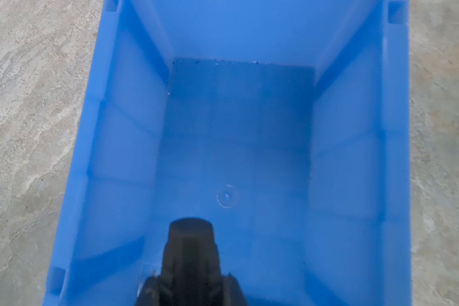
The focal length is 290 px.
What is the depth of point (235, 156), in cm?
23.5
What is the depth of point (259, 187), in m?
0.229
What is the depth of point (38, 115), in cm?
27.5
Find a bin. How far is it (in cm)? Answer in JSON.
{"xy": [243, 124], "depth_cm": 23.9}
